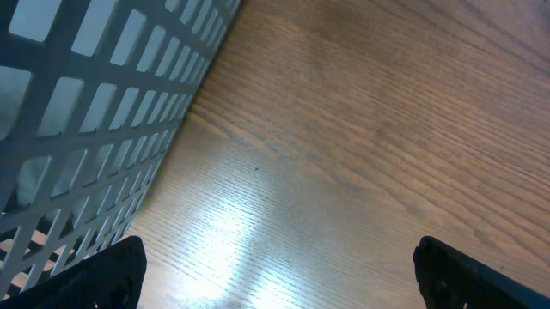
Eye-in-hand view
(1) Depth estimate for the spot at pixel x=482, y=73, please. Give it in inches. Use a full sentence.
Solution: The spot at pixel x=482, y=73 has a depth from the camera of 12 inches.
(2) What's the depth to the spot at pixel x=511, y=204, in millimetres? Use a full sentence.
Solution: Measured from the camera, the spot at pixel x=511, y=204 is 309 millimetres away.
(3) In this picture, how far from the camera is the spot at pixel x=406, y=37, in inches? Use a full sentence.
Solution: From the viewpoint of this photo, the spot at pixel x=406, y=37 is 12 inches away.
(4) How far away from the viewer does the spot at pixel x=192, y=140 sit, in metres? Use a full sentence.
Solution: The z-distance from the camera to the spot at pixel x=192, y=140 is 0.33 metres.
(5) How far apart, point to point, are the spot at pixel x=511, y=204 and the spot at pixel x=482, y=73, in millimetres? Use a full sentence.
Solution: The segment joining the spot at pixel x=511, y=204 and the spot at pixel x=482, y=73 has a length of 150 millimetres.
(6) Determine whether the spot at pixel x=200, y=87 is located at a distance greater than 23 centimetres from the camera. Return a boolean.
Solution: True
